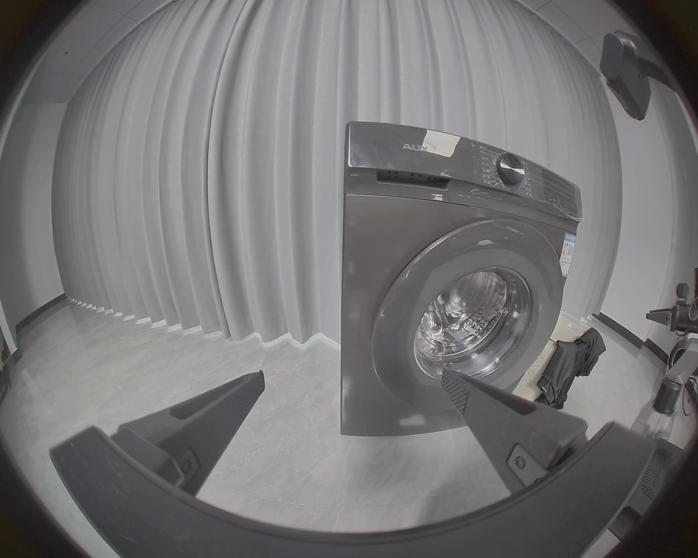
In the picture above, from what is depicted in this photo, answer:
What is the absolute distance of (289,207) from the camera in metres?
0.757

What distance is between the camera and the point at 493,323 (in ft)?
1.460

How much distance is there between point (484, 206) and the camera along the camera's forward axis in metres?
0.275

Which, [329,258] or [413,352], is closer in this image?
[413,352]

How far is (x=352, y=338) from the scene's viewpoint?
0.374 meters

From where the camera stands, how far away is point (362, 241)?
0.309m

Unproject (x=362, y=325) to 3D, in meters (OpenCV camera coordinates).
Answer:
(0.028, 0.092, 0.363)

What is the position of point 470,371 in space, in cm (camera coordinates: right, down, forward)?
(32.0, 24.3, 41.3)

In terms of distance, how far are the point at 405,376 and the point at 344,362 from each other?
139 millimetres

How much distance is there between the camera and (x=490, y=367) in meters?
0.387

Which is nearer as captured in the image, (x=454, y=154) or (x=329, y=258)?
(x=454, y=154)

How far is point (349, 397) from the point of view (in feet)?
1.434

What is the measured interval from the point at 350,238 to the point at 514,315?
0.448 metres

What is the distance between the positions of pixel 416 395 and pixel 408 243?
35.4cm

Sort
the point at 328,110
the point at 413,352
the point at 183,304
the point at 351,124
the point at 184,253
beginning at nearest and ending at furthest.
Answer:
the point at 351,124, the point at 413,352, the point at 328,110, the point at 184,253, the point at 183,304

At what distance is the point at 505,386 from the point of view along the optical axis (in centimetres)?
37.4

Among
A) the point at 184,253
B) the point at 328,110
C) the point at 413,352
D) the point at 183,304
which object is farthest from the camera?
the point at 183,304

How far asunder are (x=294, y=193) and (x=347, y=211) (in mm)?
566

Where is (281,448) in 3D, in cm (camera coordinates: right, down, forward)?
(-21.6, 55.2, 46.4)

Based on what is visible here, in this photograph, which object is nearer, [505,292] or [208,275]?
[505,292]

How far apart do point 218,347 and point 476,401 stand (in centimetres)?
118.1

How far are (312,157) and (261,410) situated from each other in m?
1.056

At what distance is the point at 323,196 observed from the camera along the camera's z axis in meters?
0.770
